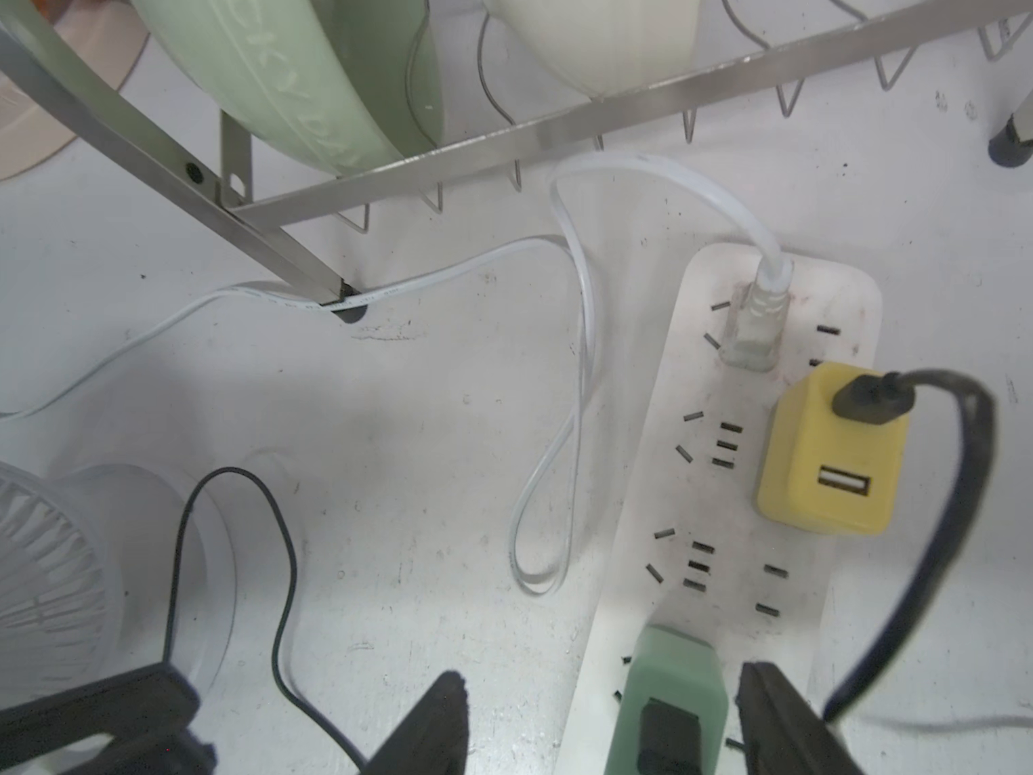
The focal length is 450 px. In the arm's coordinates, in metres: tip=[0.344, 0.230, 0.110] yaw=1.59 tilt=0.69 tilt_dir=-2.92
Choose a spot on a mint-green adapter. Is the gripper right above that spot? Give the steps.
Mint-green adapter: pixel (669, 677)
Going straight down, the gripper lands at: (603, 600)
Gap right in the image ≈ 0.022 m
Gap up in the image ≈ -0.013 m
Image right, in the arm's axes = (cos(yaw), sin(yaw)) = (cos(1.59), sin(1.59)) = (-0.019, 1.000)
Image up, in the arm's axes = (-sin(yaw), cos(yaw)) = (-1.000, -0.019)
Move = gap right × image right + gap up × image up = 0.022 × (-0.019, 1.000) + (-0.013) × (-1.000, -0.019) = (0.013, 0.022) m
Goal = tip + move = (0.344, 0.230) + (0.013, 0.022) = (0.357, 0.252) m
Length of the move = √(0.013² + 0.022²) = 0.026 m
Lined up (within 0.02 m)? 0.026 ≥ 0.02, so no
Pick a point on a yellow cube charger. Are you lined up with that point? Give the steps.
Yellow cube charger: pixel (822, 457)
Going straight down, the gripper lands at: (603, 600)
Gap right in the image ≈ 0.066 m
Gap up in the image ≈ 0.048 m
Image right, in the arm's axes = (cos(yaw), sin(yaw)) = (cos(1.59), sin(1.59)) = (-0.019, 1.000)
Image up, in the arm's axes = (-sin(yaw), cos(yaw)) = (-1.000, -0.019)
Move = gap right × image right + gap up × image up = 0.066 × (-0.019, 1.000) + 0.048 × (-1.000, -0.019) = (-0.049, 0.065) m
Goal = tip + move = (0.344, 0.230) + (-0.049, 0.065) = (0.295, 0.295) m
Length of the move = √((-0.049)² + 0.065²) = 0.081 m
Lined up (within 0.02 m)? 0.081 ≥ 0.02, so no
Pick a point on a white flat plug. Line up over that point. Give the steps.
White flat plug: pixel (756, 323)
Going straight down, the gripper lands at: (603, 600)
Gap right in the image ≈ 0.061 m
Gap up in the image ≈ 0.100 m
Image right, in the arm's axes = (cos(yaw), sin(yaw)) = (cos(1.59), sin(1.59)) = (-0.019, 1.000)
Image up, in the arm's axes = (-sin(yaw), cos(yaw)) = (-1.000, -0.019)
Move = gap right × image right + gap up × image up = 0.061 × (-0.019, 1.000) + 0.100 × (-1.000, -0.019) = (-0.101, 0.059) m
Goal = tip + move = (0.344, 0.230) + (-0.101, 0.059) = (0.243, 0.289) m
Length of the move = √((-0.101)² + 0.059²) = 0.117 m
Lined up before moving (within 0.02 m)? 0.117 ≥ 0.02, so no
